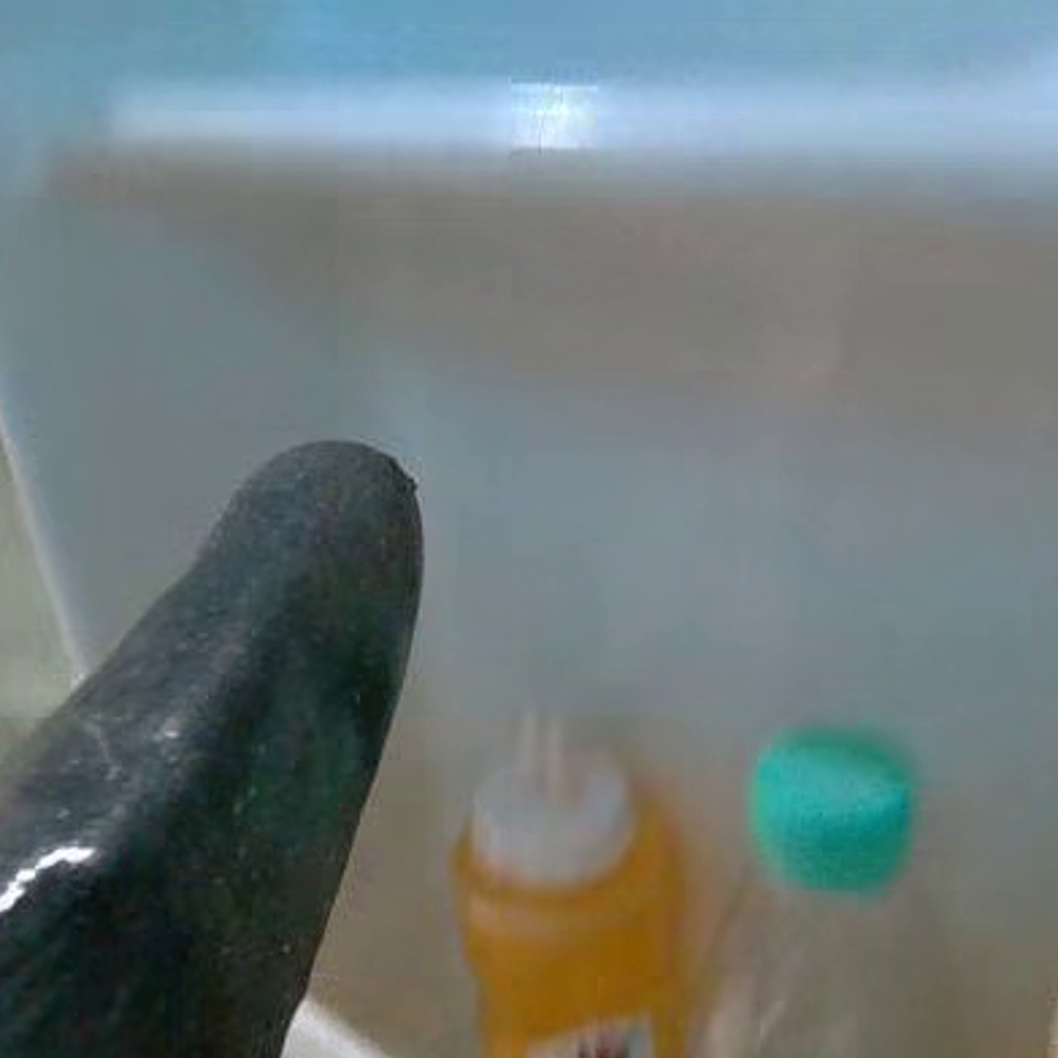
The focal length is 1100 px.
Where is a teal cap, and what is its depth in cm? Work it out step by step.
Pixel: (829, 815)
Edge pixels: (751, 801), (913, 817)
Size in pixels = √((913 − 751)² + (817 − 801)²) = 163 px
Real size ≈ 2.6 cm
Depth = focal length × real size / size in pixels = 1100 × 2.6 / 163 = 17.5 cm
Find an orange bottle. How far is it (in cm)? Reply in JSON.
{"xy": [564, 937], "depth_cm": 23.6}
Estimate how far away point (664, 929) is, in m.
0.24
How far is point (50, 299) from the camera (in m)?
0.22
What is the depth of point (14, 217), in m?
0.21
